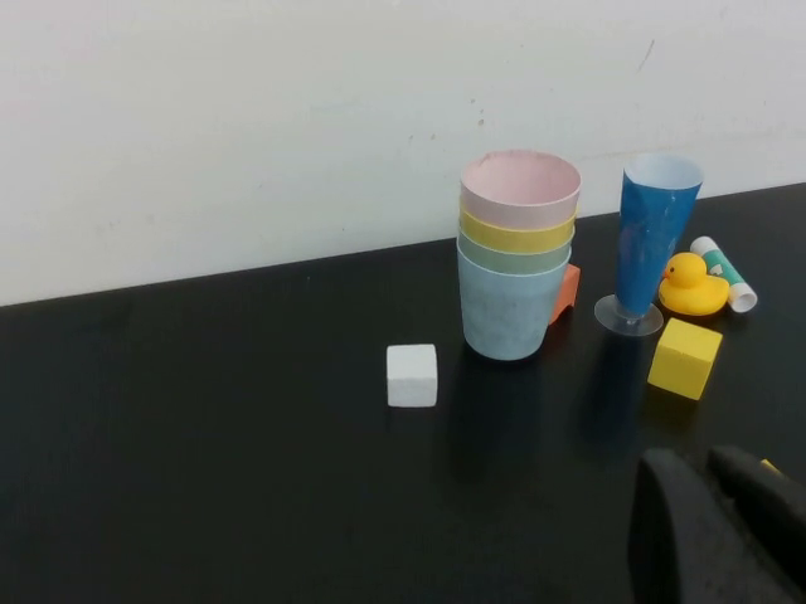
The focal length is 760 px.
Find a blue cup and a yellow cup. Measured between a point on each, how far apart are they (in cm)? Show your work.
Blue cup: at (508, 308), depth: about 52.7 cm
Yellow cup: at (505, 239), depth: about 48.8 cm
Difference in the image plane: about 4.5 cm
Depth difference = 52.7 - 48.8 = 3.9 cm
Total distance = sqrt(difference in the image plane^2 + depth difference^2) = sqrt(4.5^2 + 3.9^2) = 6.0 cm
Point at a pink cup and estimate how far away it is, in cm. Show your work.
Position in the image: (513, 189)
Opposite edges: (461, 190), (578, 190)
Span in pixels = 578 - 461 = 117 px
True span: about 8.0 cm
Depth = focal length * true span / span in pixels = 760 * 8.0 / 117 = 52.0 cm
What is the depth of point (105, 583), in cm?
41.0
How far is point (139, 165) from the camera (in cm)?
58.2
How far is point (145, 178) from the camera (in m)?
0.59
